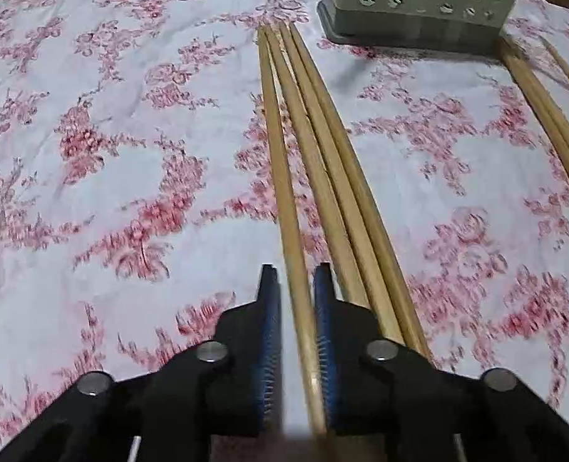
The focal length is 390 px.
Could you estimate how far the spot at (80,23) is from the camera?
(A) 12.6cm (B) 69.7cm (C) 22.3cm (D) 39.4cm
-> C
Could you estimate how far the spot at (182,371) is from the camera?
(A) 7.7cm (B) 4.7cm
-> A
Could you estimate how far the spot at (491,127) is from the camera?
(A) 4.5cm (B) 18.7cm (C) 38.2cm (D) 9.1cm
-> B
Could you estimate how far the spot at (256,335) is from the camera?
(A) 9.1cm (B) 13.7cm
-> A
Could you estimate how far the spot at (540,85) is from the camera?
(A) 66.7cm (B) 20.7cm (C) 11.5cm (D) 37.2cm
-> B
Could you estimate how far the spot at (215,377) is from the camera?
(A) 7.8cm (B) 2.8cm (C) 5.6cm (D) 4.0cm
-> A
